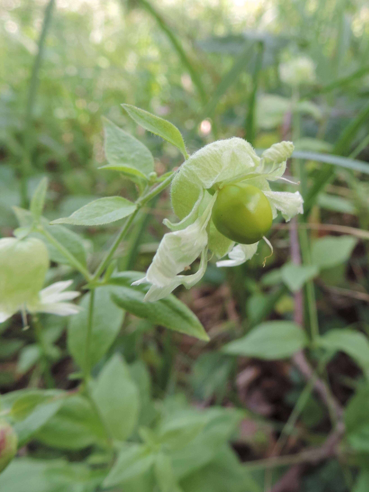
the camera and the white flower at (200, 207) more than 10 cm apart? Nope.
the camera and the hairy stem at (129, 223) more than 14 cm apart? Nope.
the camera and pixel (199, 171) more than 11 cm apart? Nope.
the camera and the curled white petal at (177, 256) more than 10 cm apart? Nope.
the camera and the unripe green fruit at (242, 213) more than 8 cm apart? Nope.
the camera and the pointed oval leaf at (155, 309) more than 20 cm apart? Nope.
